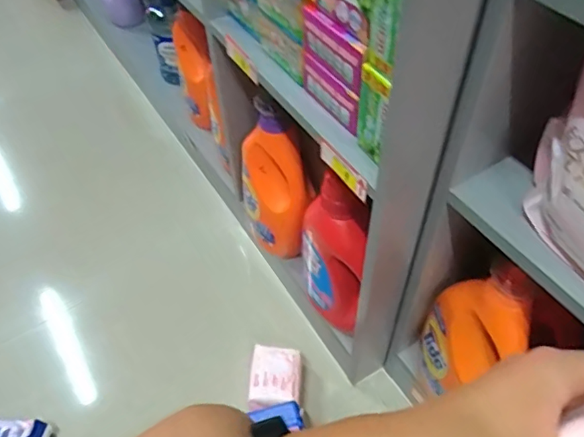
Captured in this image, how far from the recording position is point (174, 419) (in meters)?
0.377

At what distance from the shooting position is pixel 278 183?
0.875m

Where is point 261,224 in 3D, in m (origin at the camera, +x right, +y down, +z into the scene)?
(-0.056, 0.012, 0.945)

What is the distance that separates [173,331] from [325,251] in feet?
1.928

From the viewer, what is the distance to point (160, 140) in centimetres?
155.2

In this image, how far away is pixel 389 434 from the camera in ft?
0.871

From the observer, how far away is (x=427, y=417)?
26.8cm

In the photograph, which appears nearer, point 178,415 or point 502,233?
point 178,415

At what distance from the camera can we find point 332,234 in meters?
0.759

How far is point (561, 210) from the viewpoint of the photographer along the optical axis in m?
0.454

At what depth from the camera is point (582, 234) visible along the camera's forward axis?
43.9 cm

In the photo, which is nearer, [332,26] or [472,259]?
[332,26]

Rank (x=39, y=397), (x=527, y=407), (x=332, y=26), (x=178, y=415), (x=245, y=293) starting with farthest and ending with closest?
1. (x=245, y=293)
2. (x=39, y=397)
3. (x=332, y=26)
4. (x=178, y=415)
5. (x=527, y=407)

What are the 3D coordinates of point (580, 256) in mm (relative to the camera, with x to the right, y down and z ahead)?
(259, 34, 464)

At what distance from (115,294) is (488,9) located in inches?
42.00

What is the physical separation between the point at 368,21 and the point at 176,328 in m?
0.932

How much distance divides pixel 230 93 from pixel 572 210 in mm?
589

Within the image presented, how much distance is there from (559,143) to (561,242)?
0.093 m

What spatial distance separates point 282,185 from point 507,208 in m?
0.395

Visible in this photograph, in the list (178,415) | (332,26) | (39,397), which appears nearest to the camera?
(178,415)

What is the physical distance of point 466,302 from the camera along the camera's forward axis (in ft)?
2.196

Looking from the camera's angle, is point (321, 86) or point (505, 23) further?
point (321, 86)

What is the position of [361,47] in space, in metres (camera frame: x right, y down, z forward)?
(0.070, -0.172, 0.520)
